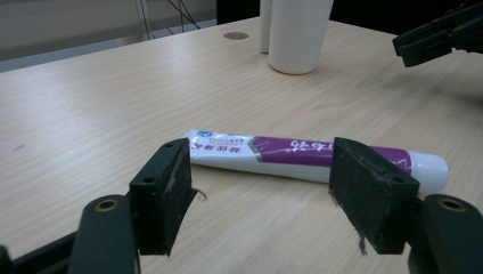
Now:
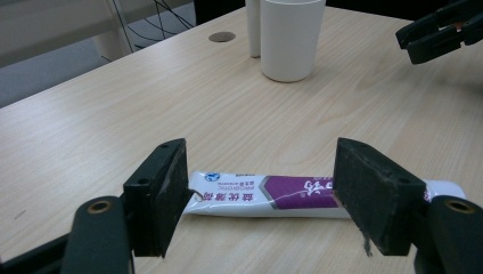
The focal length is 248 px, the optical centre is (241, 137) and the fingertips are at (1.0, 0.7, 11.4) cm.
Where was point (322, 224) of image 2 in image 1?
[305, 186]
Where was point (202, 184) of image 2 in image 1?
[193, 137]
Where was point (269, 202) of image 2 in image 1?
[255, 155]
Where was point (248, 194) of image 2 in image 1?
[236, 148]
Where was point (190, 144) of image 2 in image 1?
[191, 110]
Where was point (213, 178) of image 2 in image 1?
[205, 135]
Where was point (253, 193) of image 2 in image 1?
[241, 147]
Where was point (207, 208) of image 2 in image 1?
[196, 156]
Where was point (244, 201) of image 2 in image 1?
[231, 152]
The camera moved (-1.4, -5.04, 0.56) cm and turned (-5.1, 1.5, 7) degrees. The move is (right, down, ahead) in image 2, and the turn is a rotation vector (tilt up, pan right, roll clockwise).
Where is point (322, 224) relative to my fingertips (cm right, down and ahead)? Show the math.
Same point in image 1: (305, 186)
Lens distortion: small
Corrected for the turn = (305, 186) rotated by (5.1, -1.5, -7) degrees = (301, 156)
Shift in y = 156 - 224 = -68 px
Pixels from centre = 156 - 137 = 19 px
Depth = (focal length * move down - pixels from centre * move ahead) / shift = (248 * (-5.04) - 19 * 0.56) / (-68) = (-1249.92 - 10.64) / (-68) = -1260.56 / (-68) = 18.5 cm
Right of the camera = (x - centre x) * depth / focal length = (322 - 241) * 18.5 / 248 = 6.0 cm
Down from the camera = (y - centre y) * depth / focal length = (224 - 137) * 18.5 / 248 = 6.5 cm
From the fingertips = (right, down, depth) - fingertips = (6.0, 6.5, 18.5) - (1.0, 0.7, 11.4) = (5.0, 5.8, 7.1) cm
Between the fingers? no
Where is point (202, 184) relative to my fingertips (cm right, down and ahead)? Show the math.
Same point in image 1: (193, 137)
Lens distortion: small
Corrected for the turn = (193, 137) rotated by (5.1, -1.5, -7) degrees = (185, 121)
Shift in y = 121 - 184 = -63 px
Pixels from centre = 121 - 137 = -16 px
Depth = (focal length * move down - pixels from centre * move ahead) / shift = (248 * (-5.04) - (-16) * 0.56) / (-63) = (-1249.92 - (-8.96)) / (-63) = -1240.96 / (-63) = 19.7 cm
Right of the camera = (x - centre x) * depth / focal length = (202 - 241) * 19.7 / 248 = -3.1 cm
Down from the camera = (y - centre y) * depth / focal length = (184 - 137) * 19.7 / 248 = 3.7 cm
From the fingertips = (right, down, depth) - fingertips = (-3.1, 3.7, 19.7) - (1.0, 0.7, 11.4) = (-4.1, 3.0, 8.3) cm
Between the fingers? no
